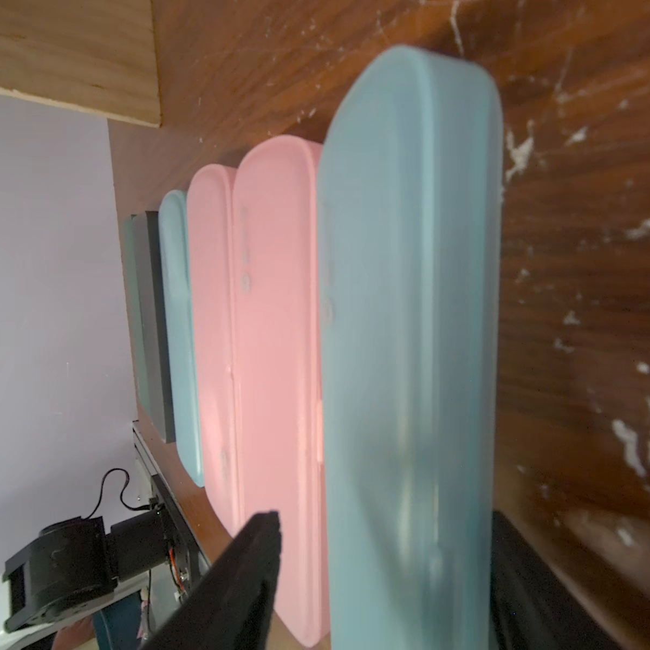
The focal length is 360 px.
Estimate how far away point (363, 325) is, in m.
0.11
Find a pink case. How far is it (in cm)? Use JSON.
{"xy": [208, 199], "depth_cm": 21.4}
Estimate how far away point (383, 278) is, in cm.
9.6
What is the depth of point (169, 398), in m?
0.33
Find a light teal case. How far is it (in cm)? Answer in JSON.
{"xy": [410, 168], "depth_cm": 8.6}
